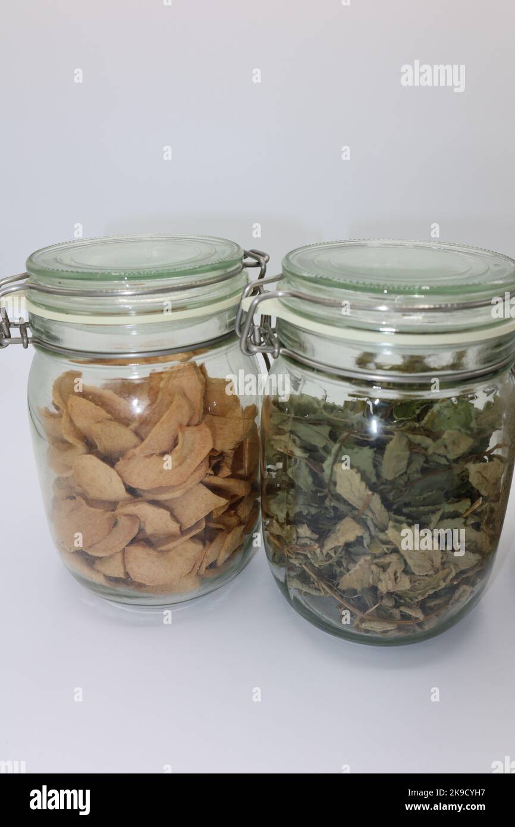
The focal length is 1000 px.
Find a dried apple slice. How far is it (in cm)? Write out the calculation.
Location: (169, 462)
Endpoints: (125, 482), (211, 440)
Apparent size = sqrt((211 - 125)**2 + (482 - 440)**2) = 96 px
Real size ~ 4.4 cm
Distance = focal length * real size / apparent size = 1000 * 4.4 / 96 = 45.8 cm
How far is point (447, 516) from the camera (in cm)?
43.4
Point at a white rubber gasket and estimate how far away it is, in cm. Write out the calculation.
Location: (132, 318)
Endpoints: (28, 312), (238, 303)
Apparent size = sqrt((238 - 28)**2 + (312 - 303)**2) = 210 px
Real size ~ 9.5 cm
Distance = focal length * real size / apparent size = 1000 * 9.5 / 210 = 45.2 cm
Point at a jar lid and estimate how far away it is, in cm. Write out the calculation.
Location: (135, 278)
Endpoints: (27, 284), (245, 271)
Apparent size = sqrt((245 - 27)**2 + (284 - 271)**2) = 218 px
Real size ~ 10.0 cm
Distance = focal length * real size / apparent size = 1000 * 10.0 / 218 = 45.9 cm
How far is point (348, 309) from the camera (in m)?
0.416
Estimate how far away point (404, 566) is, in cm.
43.4
